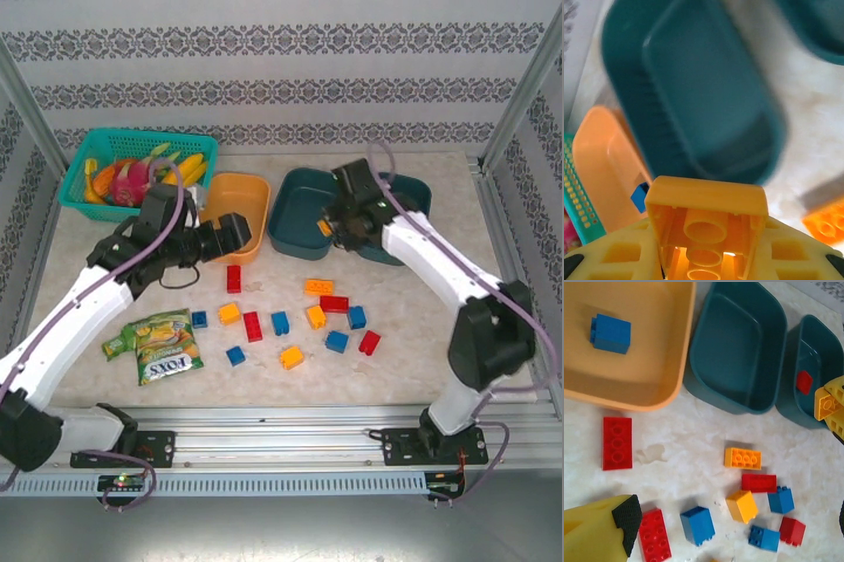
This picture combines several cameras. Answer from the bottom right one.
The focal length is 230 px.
> How far must the fingertips go to be at the empty teal tub located at column 730, row 352? (in cm) Tell me briefly.
Estimated at 37.6 cm.
